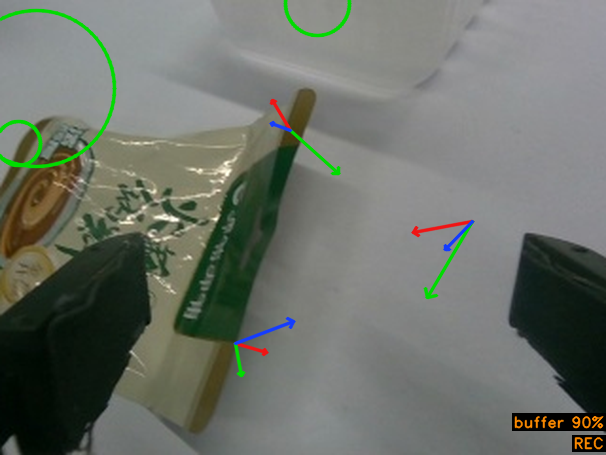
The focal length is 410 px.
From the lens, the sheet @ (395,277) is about 16.1cm away.
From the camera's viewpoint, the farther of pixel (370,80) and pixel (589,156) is pixel (370,80).
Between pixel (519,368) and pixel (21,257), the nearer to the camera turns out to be pixel (519,368).
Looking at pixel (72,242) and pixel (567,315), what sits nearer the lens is pixel (567,315).
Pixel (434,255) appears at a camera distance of 16.3cm.
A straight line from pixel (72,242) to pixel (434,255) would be 15.4cm long.
